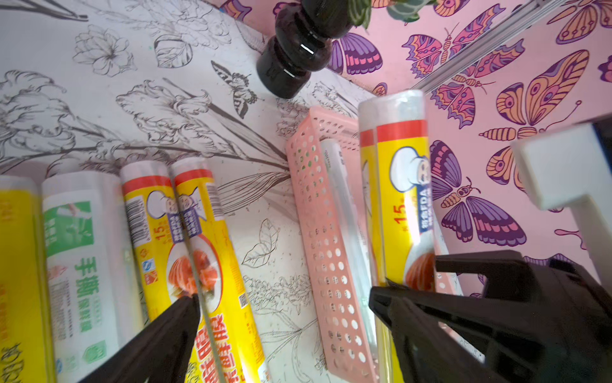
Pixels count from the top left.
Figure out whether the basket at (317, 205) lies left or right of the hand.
right

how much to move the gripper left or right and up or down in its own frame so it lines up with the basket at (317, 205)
right by 3.0 cm, down by 6.3 cm

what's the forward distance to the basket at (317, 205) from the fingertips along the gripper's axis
18.8 cm

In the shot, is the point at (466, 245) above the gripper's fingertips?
yes

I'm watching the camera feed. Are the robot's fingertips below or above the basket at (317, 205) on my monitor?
below

